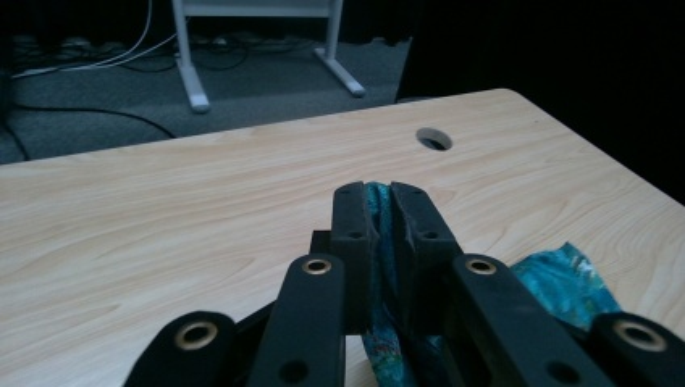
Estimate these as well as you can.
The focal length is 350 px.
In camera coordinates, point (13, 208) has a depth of 0.28 meters.
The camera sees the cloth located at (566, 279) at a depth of 0.31 meters.
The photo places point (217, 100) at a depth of 1.52 meters.
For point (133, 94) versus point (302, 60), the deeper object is point (302, 60).
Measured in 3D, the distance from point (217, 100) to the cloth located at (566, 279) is 1.50 meters.
